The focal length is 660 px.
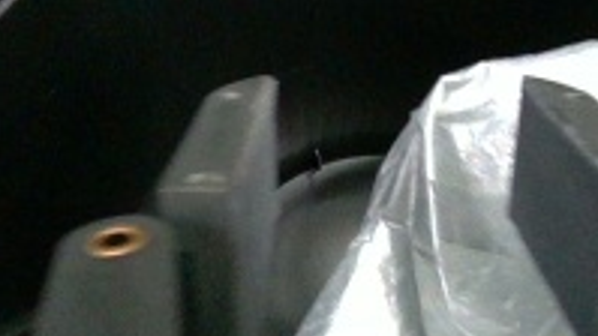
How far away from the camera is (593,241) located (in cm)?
7.5

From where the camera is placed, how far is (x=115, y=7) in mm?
144

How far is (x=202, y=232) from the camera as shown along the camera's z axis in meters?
0.08

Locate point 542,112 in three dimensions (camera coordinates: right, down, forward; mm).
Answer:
(33, -8, 88)

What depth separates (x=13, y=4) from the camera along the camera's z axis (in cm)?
12.3

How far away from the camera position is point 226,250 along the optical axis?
77 mm

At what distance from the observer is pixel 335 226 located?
36.1cm

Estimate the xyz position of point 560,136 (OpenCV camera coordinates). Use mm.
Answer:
(34, -4, 82)

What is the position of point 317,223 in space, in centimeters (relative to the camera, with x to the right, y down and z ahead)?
(1.0, 3.0, 36.2)

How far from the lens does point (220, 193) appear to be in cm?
7.4

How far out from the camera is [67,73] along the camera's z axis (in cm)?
14.5

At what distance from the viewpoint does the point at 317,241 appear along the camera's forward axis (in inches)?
14.16
